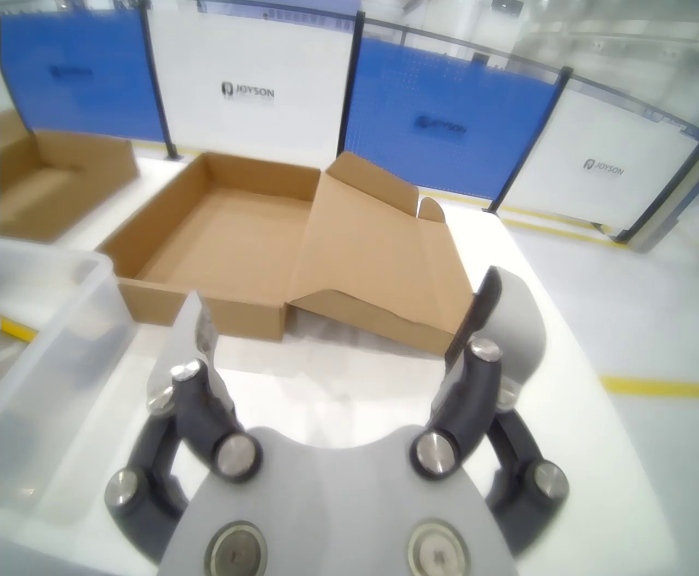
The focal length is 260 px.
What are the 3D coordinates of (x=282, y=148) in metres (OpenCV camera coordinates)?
(-0.531, -1.124, 2.227)

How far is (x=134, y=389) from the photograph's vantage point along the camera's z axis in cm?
24.2

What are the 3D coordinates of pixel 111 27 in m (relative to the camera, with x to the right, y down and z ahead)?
(-1.699, -1.845, 1.684)

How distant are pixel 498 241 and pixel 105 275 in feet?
1.985

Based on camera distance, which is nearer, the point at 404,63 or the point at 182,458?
the point at 182,458

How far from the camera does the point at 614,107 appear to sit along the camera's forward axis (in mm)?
1837

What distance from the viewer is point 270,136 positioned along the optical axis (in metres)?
2.164

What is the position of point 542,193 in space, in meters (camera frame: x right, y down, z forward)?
(1.865, -0.807, 2.394)

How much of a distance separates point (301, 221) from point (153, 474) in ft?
1.400

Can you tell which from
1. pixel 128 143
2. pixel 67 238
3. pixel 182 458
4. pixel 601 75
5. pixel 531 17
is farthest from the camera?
pixel 601 75

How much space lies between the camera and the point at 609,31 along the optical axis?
1541 mm

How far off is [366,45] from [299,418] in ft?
7.440

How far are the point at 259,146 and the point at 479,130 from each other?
1813mm

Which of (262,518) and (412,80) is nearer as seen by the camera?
(262,518)

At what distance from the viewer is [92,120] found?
2.152 metres

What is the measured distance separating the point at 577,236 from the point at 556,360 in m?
2.998

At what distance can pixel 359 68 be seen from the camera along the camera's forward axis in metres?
1.801

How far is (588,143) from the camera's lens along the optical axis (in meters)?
2.050

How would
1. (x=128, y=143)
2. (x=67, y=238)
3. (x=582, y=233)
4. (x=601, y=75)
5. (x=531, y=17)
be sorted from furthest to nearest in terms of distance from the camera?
(x=582, y=233) > (x=601, y=75) > (x=531, y=17) > (x=128, y=143) > (x=67, y=238)

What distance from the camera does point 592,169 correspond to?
7.206 ft

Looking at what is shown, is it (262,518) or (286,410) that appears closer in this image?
(262,518)

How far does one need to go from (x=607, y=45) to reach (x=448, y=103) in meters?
1.170

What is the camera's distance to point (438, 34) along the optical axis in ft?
5.431
